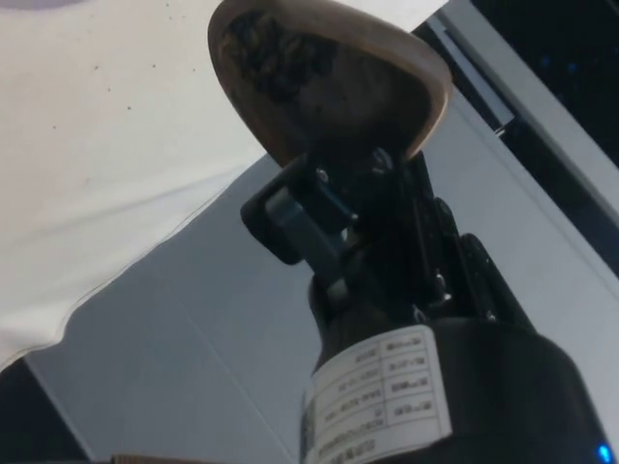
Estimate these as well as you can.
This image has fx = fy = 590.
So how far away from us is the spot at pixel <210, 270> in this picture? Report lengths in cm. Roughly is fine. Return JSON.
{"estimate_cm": 127}
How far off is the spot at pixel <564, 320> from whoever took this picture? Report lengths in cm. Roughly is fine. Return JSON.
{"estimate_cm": 123}
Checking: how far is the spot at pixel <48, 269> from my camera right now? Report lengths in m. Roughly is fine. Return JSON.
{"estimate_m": 0.65}
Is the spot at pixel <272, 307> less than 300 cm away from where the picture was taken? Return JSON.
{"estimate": true}
